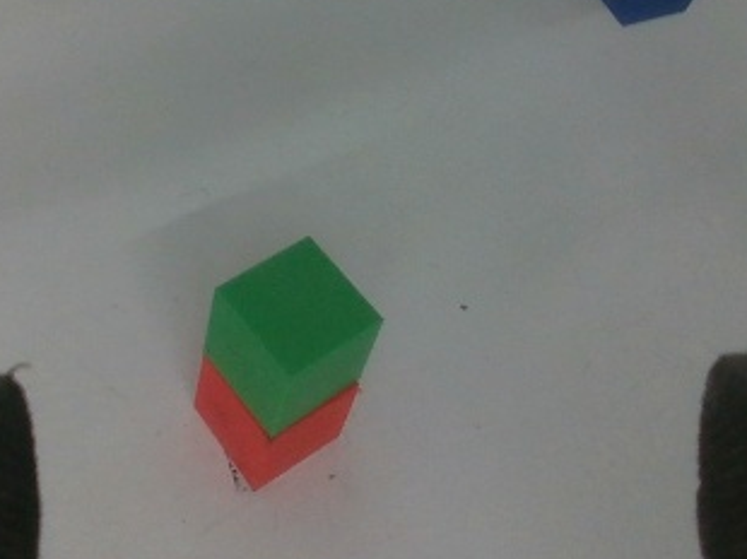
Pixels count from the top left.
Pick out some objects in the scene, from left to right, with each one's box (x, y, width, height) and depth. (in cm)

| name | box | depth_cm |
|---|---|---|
| red cube | [195, 357, 164, 132] | 47.1 |
| green cube | [205, 239, 178, 197] | 42.5 |

